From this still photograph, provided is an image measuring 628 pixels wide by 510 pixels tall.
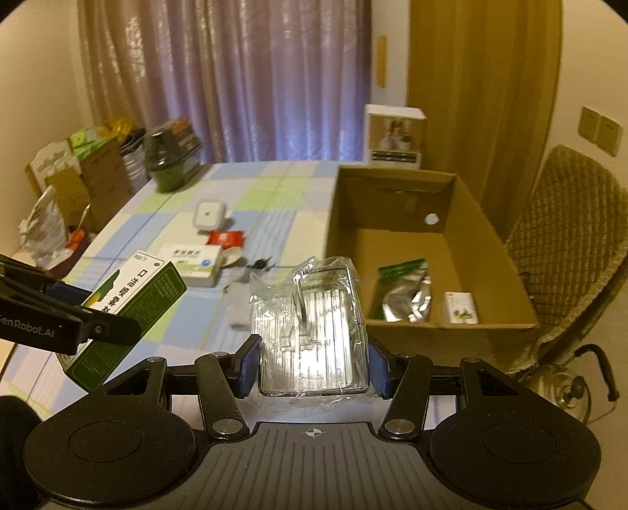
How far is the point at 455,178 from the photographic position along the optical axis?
0.450 meters

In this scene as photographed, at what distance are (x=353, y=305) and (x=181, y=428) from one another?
0.102 m

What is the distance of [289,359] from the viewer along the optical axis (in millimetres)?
136

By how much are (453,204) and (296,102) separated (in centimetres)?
130.2

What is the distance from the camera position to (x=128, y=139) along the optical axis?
1.328m

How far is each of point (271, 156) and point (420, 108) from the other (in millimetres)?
1160

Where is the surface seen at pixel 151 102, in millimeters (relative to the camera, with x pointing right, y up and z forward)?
(-978, 1030, 1366)

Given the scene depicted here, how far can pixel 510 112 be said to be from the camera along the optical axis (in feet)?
2.061

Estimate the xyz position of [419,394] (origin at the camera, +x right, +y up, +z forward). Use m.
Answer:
(0.029, -0.033, 0.071)

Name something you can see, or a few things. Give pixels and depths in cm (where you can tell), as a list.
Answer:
- small white carton (460,308): 36.2 cm
- green-topped foil pouch (404,290): 36.9 cm
- open cardboard box (463,334): 22.5 cm
- clear plastic pack (314,334)

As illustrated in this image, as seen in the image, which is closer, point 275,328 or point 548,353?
point 275,328

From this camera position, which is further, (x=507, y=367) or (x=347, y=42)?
(x=347, y=42)

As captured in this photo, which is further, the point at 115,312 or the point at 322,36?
the point at 322,36

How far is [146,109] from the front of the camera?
139.0 cm

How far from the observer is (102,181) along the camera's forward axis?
1.108 metres

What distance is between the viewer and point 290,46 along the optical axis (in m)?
1.203

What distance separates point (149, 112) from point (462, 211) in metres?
1.808

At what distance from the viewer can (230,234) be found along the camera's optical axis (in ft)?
1.722
